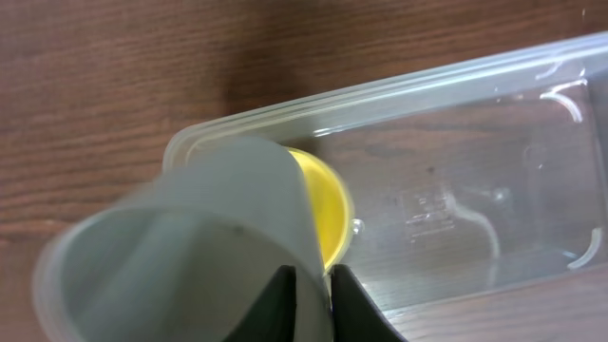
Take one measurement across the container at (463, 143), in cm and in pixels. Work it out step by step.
Actual size ≈ 18.7 cm
Edges: (380, 81), (432, 301)
Size in the image = √((432 − 380)² + (301 − 81)²) = 226 px
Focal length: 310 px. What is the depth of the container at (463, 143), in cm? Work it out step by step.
Distance = focal length × actual size / size in the image = 310 × 18.7 / 226 = 25.7 cm
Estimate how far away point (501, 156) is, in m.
0.250
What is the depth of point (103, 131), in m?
0.248
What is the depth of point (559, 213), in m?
0.253
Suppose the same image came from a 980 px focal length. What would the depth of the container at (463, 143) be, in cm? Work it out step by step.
Distance = focal length × actual size / size in the image = 980 × 18.7 / 226 = 81.1 cm
